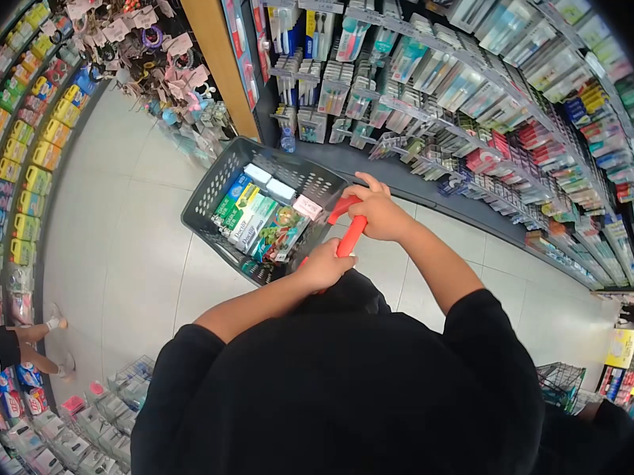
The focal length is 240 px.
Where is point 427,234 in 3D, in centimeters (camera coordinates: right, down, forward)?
(18.3, -0.6, 37.4)

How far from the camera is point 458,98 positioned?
56.5 centimetres

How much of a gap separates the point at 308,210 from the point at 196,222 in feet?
1.429

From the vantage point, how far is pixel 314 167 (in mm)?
724

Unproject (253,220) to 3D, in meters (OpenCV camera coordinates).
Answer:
(-0.245, -0.068, 0.917)

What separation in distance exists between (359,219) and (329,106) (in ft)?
1.970

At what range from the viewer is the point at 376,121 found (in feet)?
2.807

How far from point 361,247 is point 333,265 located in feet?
2.832

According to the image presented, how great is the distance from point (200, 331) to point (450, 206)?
1328 mm

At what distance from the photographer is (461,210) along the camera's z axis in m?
1.210

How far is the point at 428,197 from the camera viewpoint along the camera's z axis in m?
1.166

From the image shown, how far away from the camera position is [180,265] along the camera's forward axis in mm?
1159

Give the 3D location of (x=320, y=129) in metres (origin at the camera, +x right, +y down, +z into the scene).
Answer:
(0.021, -0.475, 0.994)

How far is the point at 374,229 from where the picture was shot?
1.346 ft

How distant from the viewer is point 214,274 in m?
1.179

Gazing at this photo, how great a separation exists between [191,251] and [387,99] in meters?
1.138

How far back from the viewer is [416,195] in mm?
1176
